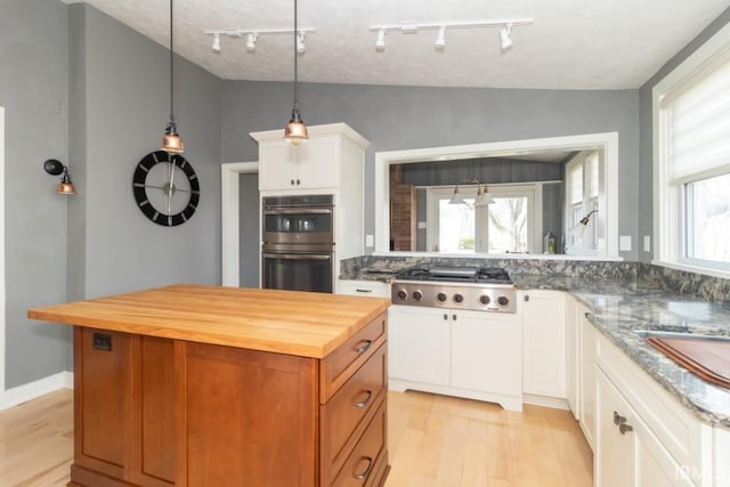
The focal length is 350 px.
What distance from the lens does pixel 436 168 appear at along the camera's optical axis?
5.07 metres

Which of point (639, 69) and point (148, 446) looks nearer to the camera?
point (148, 446)

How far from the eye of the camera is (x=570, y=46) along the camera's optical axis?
222cm

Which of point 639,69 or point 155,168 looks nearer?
point 639,69

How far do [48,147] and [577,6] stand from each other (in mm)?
3673

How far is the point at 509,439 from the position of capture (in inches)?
86.1

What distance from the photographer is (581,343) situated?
2.14 metres

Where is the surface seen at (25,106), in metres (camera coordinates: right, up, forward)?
(-2.47, 1.00, 2.55)

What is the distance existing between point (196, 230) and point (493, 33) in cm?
324

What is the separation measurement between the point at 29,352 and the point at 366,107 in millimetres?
3465

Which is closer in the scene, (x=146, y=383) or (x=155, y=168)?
(x=146, y=383)

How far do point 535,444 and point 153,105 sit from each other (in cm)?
405

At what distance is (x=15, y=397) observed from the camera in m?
2.56

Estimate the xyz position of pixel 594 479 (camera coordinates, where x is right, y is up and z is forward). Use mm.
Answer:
(1046, -1075, 1593)

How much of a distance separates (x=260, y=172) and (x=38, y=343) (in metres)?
2.18

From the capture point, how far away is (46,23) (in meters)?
2.65

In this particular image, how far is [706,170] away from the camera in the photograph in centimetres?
193

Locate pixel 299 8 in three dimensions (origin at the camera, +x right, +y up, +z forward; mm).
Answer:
(-415, 1486, 2213)

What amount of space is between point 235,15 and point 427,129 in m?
1.80

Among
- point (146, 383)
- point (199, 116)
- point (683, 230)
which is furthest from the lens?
point (199, 116)

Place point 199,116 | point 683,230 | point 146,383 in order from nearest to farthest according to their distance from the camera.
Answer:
point 146,383
point 683,230
point 199,116

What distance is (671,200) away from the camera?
2.34 m

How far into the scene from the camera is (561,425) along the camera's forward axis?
7.66 ft
